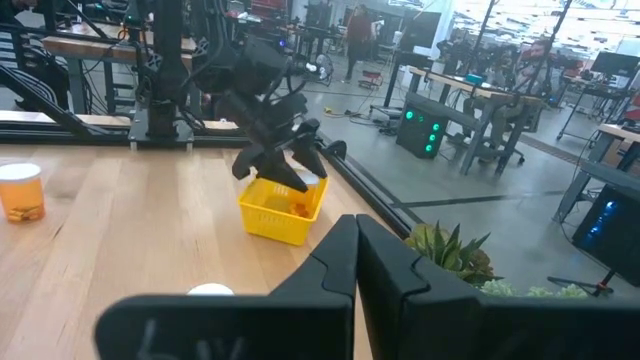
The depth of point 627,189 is 236 centimetres.
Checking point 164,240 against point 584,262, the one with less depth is point 164,240.
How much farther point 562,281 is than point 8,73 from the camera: 150 centimetres.
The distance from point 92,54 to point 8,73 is 113 centimetres.
